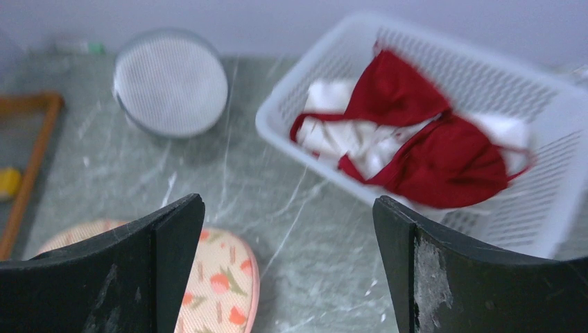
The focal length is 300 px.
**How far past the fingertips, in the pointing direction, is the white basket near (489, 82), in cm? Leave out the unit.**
26.3

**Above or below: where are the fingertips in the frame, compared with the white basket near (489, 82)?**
below

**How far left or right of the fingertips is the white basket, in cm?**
26.0 to the right

